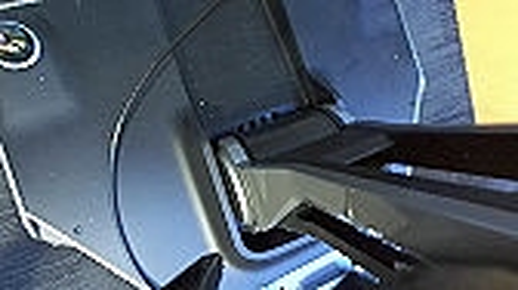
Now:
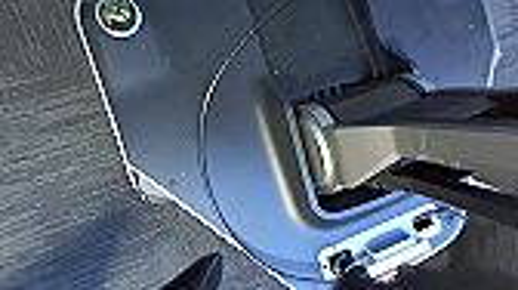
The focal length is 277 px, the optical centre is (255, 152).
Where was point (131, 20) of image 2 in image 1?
[27, 50]
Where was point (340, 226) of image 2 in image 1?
[271, 266]
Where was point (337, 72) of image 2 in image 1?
[268, 102]
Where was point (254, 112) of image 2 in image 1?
[174, 146]
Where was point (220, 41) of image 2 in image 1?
[134, 72]
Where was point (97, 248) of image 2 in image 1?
out of view
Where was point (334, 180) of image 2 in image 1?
[251, 221]
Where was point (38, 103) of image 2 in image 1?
out of view
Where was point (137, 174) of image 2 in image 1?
[36, 223]
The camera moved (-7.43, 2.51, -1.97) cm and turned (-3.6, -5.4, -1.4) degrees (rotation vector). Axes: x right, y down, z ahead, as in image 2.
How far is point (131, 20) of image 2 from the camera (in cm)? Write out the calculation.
Same point in image 1: (27, 50)
Lens distortion: small
Corrected for the turn = (27, 50) rotated by (3.6, 5.4, 1.4) degrees = (65, 33)
Shift in x = 65 - 131 = -66 px
Pixels from centre = 65 - 255 = -190 px
Depth = (focal length * move right - pixels from centre * move ahead) / shift = (277 * (-7.43) - (-190) * (-1.97)) / (-66) = (-2058.11 - 374.3) / (-66) = -2432.41 / (-66) = 36.9 cm
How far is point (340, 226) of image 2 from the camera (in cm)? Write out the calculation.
Same point in image 1: (271, 266)
Lens distortion: small
Corrected for the turn = (271, 266) rotated by (3.6, 5.4, 1.4) degrees = (294, 248)
Shift in x = 294 - 340 = -46 px
Pixels from centre = 294 - 255 = 39 px
Depth = (focal length * move right - pixels from centre * move ahead) / shift = (277 * (-7.43) - 39 * (-1.97)) / (-46) = (-2058.11 - (-76.83)) / (-46) = -1981.28 / (-46) = 43.1 cm
